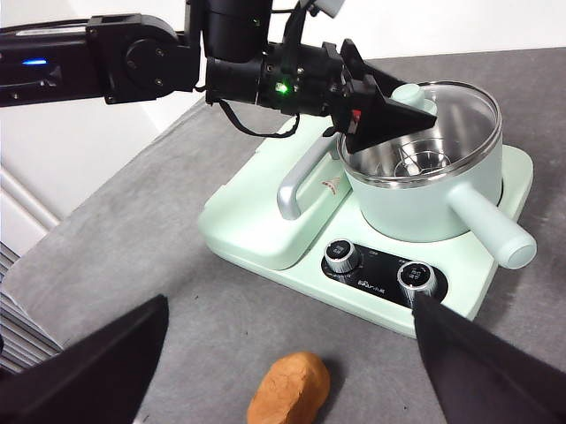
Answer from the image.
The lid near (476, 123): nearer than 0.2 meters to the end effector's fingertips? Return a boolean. false
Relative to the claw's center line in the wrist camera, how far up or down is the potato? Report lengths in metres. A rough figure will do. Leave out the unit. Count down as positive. 0.21
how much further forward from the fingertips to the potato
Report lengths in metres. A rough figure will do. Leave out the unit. 0.17
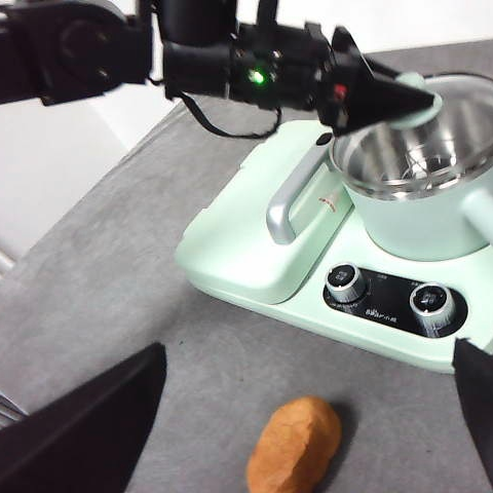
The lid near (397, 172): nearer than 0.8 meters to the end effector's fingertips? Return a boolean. true
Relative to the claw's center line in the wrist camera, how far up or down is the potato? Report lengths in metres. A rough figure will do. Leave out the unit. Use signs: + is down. 0.20
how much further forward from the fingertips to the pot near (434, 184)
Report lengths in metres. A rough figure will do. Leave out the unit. 0.24
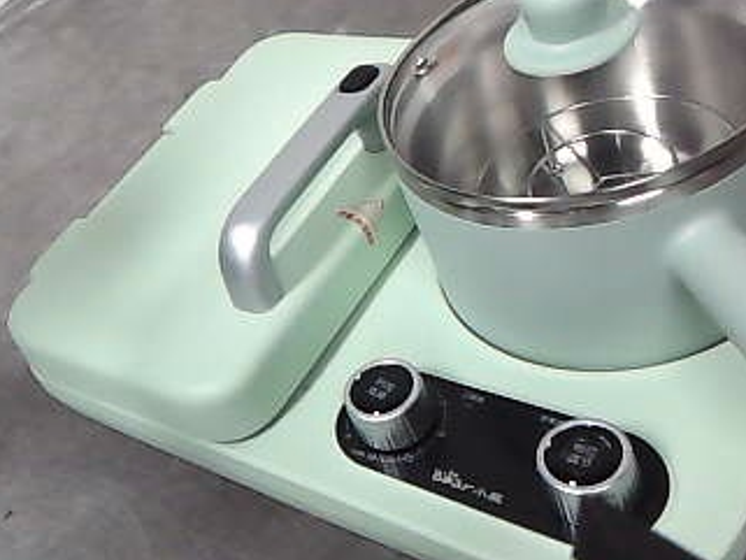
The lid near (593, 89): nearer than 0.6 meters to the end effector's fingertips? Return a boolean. true
